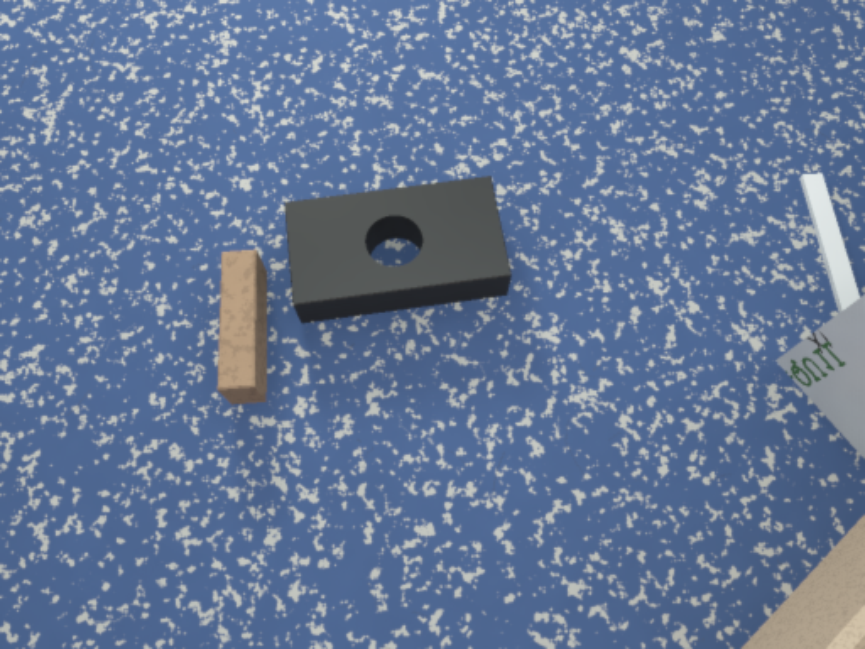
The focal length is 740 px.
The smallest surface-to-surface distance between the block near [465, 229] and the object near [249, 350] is 14 mm.
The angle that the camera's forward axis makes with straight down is 21°.
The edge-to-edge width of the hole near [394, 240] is 26 mm.
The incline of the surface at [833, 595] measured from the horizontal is 90°.
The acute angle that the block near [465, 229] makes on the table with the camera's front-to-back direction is 82°.
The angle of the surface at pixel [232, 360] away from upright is 90°.
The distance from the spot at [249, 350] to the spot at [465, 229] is 108 mm.
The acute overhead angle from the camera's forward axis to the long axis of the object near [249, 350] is 4°.
